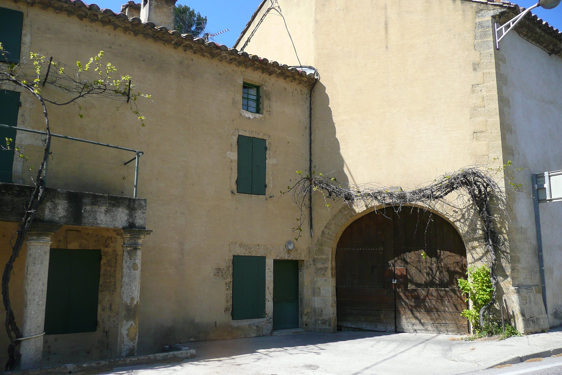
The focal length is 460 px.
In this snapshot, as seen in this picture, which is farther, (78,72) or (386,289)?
(386,289)

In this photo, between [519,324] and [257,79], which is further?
[257,79]

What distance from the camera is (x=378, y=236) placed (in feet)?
33.8

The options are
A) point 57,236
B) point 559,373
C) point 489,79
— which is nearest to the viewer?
point 559,373

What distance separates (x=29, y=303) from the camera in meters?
6.28

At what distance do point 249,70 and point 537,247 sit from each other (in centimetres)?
716

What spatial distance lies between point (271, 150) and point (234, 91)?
5.03 ft

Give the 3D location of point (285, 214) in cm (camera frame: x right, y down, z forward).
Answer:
(11, 62, 1048)

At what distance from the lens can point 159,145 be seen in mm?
8917

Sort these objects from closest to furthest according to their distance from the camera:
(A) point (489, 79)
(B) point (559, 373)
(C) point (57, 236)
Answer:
(B) point (559, 373), (C) point (57, 236), (A) point (489, 79)

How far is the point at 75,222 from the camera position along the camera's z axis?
6798 millimetres

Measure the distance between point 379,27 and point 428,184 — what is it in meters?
3.90

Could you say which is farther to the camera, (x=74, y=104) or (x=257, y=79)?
(x=257, y=79)

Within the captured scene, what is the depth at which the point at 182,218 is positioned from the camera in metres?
8.95

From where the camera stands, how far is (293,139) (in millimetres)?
10924

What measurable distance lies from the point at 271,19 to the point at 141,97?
19.1 feet

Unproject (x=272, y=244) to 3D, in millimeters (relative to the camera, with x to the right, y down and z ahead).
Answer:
(-181, 1252, 10138)

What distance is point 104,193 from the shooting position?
8.24 meters

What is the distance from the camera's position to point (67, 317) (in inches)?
301

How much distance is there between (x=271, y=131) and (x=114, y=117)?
3542 millimetres

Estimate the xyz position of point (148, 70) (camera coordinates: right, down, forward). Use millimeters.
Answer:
(-2608, -2311, 9045)

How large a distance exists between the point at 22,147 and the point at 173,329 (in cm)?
412

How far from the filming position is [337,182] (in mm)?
10601
